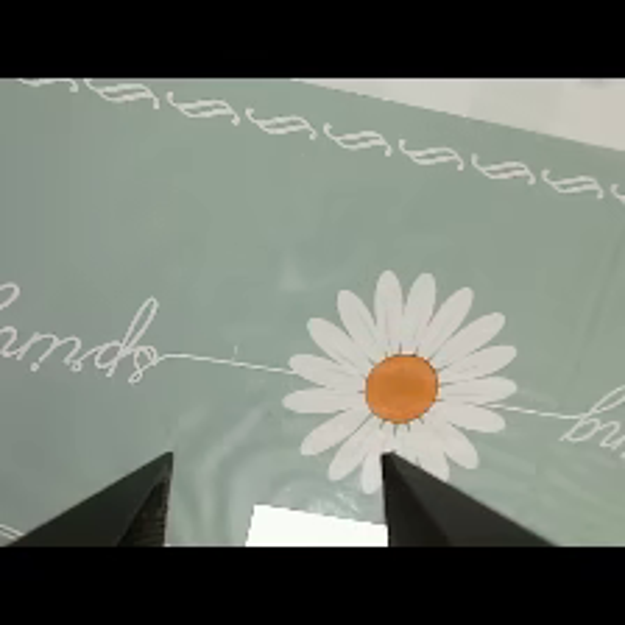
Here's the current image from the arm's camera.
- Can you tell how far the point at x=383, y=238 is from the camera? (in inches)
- Looks like 12.5 in.
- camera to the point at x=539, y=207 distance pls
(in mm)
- The camera is 316 mm from the point at x=539, y=207.
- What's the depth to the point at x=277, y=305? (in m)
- The camera is 0.324 m from the point at x=277, y=305.
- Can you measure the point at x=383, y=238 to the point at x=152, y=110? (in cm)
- Close to 12.5 cm.
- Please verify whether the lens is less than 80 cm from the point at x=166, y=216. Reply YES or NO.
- YES
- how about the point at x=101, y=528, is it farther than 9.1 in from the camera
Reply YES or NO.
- NO
